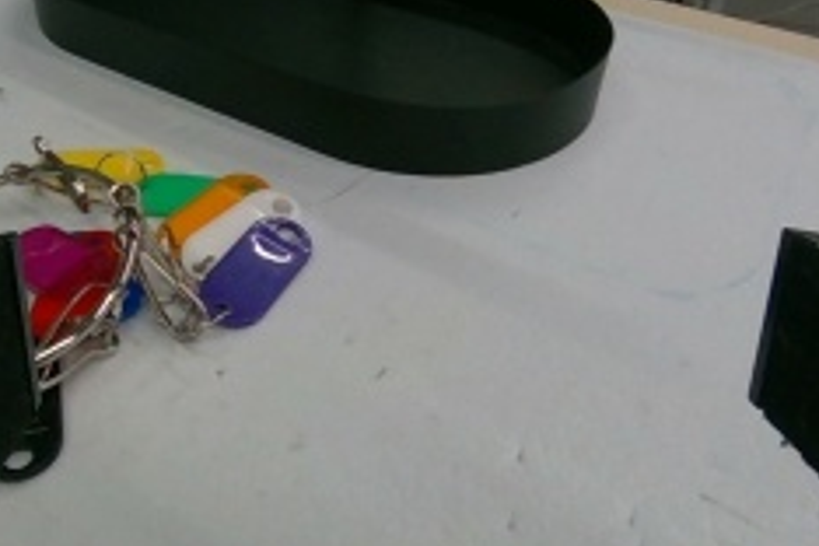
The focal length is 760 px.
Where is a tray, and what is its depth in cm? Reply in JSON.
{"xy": [400, 50], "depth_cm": 36.1}
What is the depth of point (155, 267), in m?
0.223
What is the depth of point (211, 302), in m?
0.224
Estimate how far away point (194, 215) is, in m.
0.252
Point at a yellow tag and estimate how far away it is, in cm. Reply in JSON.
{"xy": [124, 166], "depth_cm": 27.9}
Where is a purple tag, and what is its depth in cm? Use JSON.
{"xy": [246, 278], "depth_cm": 23.2}
